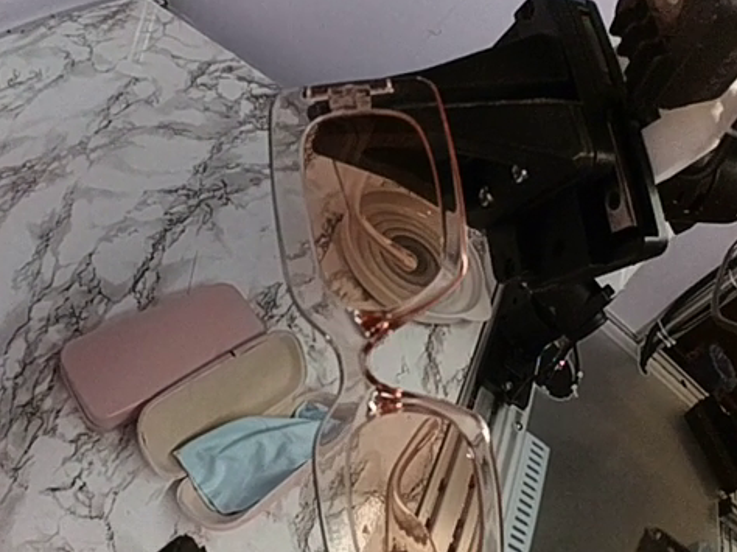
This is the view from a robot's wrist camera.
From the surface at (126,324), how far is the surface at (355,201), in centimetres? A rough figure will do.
30
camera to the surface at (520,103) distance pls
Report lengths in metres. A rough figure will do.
0.14
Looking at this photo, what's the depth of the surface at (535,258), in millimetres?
184
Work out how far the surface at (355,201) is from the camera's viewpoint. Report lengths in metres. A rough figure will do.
0.13
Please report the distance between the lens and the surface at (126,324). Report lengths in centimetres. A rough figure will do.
37
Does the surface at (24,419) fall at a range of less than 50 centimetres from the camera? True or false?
true
